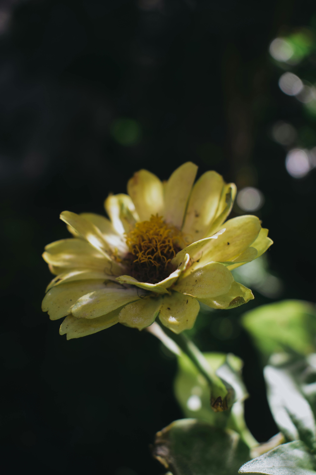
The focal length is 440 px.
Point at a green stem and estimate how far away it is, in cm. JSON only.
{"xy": [202, 368], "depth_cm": 10.9}
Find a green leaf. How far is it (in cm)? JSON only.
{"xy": [200, 387], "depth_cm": 13.1}
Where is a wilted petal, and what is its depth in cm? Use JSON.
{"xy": [78, 256], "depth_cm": 11.7}
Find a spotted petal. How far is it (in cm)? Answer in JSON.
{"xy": [202, 205], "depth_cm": 12.1}
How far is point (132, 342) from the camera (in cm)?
16.5
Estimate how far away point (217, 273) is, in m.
0.097
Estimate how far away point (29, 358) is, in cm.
15.9
